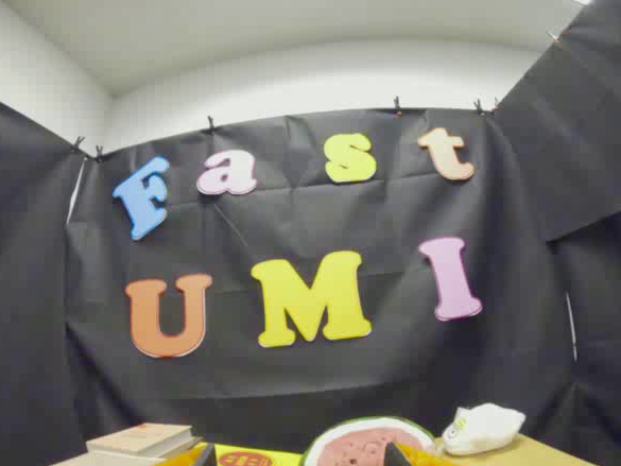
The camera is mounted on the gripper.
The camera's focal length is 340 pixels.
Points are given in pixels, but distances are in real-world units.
point [459, 57] to point [141, 124] straight line	77.6 inches
point [17, 281] to point [58, 268] straight line	9.3 inches
point [83, 451] to point [583, 178] straight line	81.8 inches
point [459, 57] camera distance	69.4 inches
nearer to lens (point [58, 268] / point [17, 281])	Point [17, 281]
estimated depth of point [141, 124]	68.2 inches
